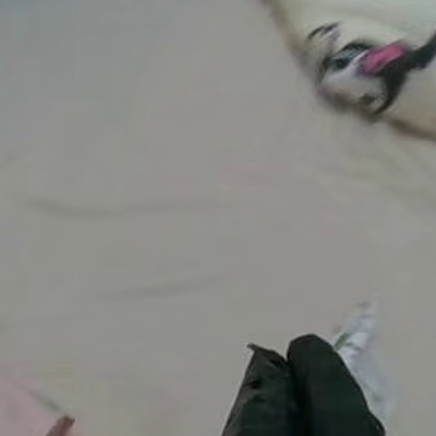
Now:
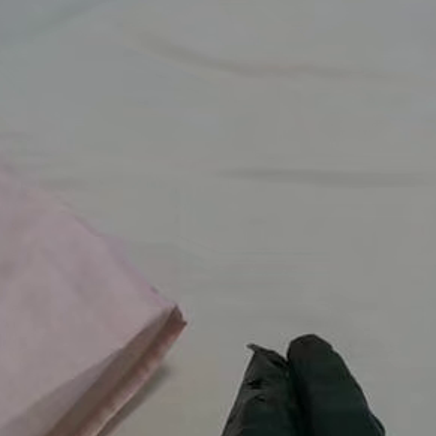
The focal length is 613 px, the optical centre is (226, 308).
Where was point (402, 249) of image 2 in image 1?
[204, 337]
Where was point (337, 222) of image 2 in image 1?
[164, 327]
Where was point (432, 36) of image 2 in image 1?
[223, 168]
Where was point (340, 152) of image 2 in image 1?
[164, 274]
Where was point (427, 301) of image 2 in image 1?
[219, 369]
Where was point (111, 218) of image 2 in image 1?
[24, 352]
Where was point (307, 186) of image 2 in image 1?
[145, 305]
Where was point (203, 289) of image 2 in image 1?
[86, 389]
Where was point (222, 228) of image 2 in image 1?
[94, 346]
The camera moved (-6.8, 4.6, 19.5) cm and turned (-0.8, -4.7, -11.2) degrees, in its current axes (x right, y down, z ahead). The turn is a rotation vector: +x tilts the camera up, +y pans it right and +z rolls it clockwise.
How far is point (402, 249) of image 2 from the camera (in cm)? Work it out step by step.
In image 1: (204, 337)
Lens distortion: small
Corrected for the turn = (204, 337) rotated by (0.8, 4.7, 11.2) degrees = (250, 329)
Disparity in x = 250 − 402 = -152 px
Pixels from centre = 250 − 226 = 24 px
Depth = (focal length × move right − pixels from centre × move ahead) / disparity = (613 × (-6.8) − 24 × 19.5) / (-152) = (-4168.4 − 468) / (-152) = -4636.4 / (-152) = 30.5 cm
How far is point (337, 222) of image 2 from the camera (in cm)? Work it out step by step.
In image 1: (164, 327)
Lens distortion: small
Corrected for the turn = (164, 327) rotated by (0.8, 4.7, 11.2) degrees = (213, 311)
Disparity in x = 213 − 337 = -124 px
Pixels from centre = 213 − 226 = -13 px
Depth = (focal length × move right − pixels from centre × move ahead) / disparity = (613 × (-6.8) − (-13) × 19.5) / (-124) = (-4168.4 − (-253.5)) / (-124) = -3914.9 / (-124) = 31.6 cm
